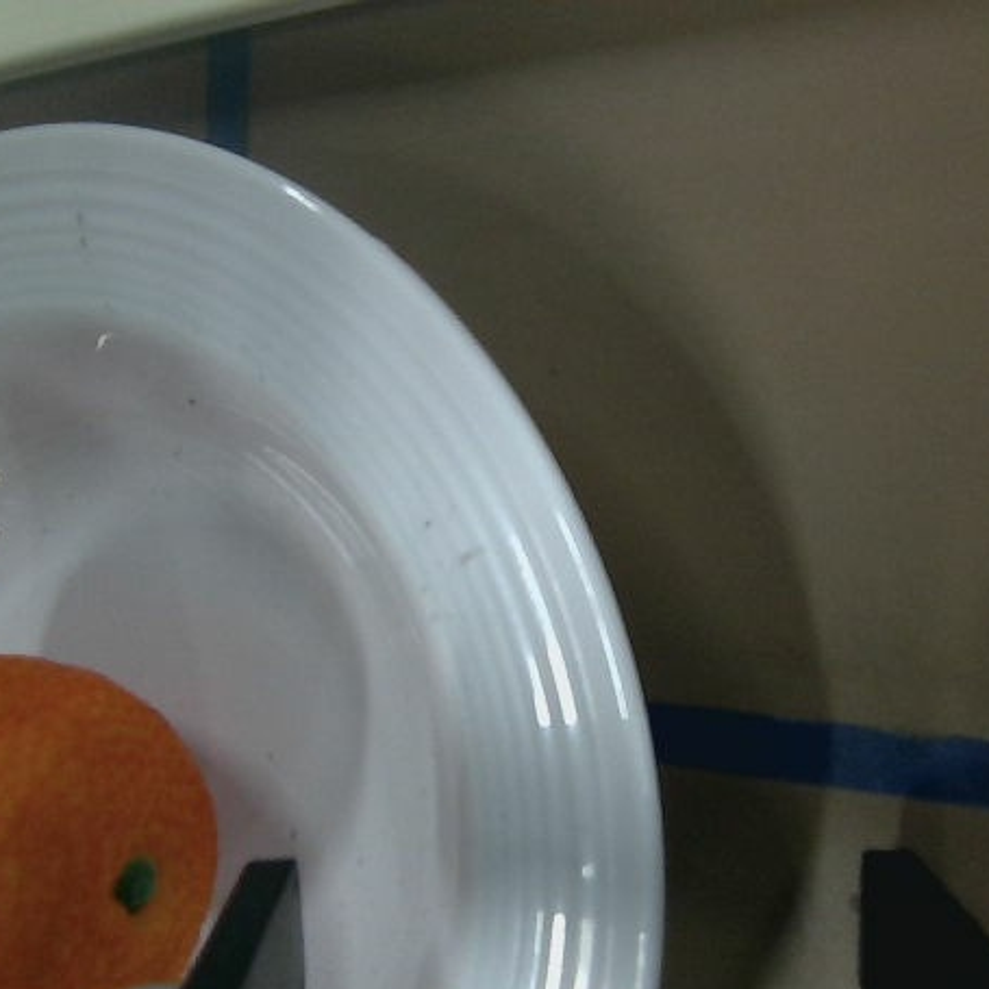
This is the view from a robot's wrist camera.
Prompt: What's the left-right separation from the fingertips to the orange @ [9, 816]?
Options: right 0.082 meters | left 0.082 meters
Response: left 0.082 meters

